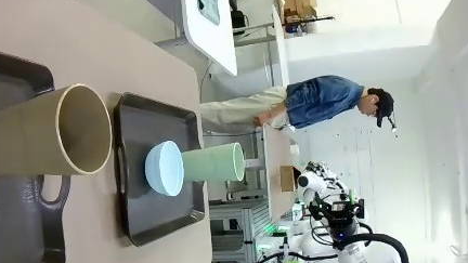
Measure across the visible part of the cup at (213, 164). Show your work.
Actual size ≈ 7.3 cm
Endpoints: (213, 147), (213, 180)
Size in the image = 180 - 147 = 33 px
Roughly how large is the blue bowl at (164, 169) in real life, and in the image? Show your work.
Actual size ≈ 10.3 cm
Endpoints: (164, 142), (164, 194)
Size in the image = 194 - 142 = 52 px
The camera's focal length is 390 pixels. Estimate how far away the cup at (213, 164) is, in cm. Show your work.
Distance = focal length × actual size / size in the image = 390 × 7.3 / 33 = 86.3 cm
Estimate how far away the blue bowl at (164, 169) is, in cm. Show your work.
Distance = focal length × actual size / size in the image = 390 × 10.3 / 52 = 77.3 cm
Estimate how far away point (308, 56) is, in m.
4.330
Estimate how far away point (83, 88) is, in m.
0.368
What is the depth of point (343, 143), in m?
5.146
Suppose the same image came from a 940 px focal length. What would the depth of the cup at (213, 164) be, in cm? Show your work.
Distance = focal length × actual size / size in the image = 940 × 7.3 / 33 = 207.9 cm
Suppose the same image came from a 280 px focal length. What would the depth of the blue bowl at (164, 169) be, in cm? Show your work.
Distance = focal length × actual size / size in the image = 280 × 10.3 / 52 = 55.5 cm
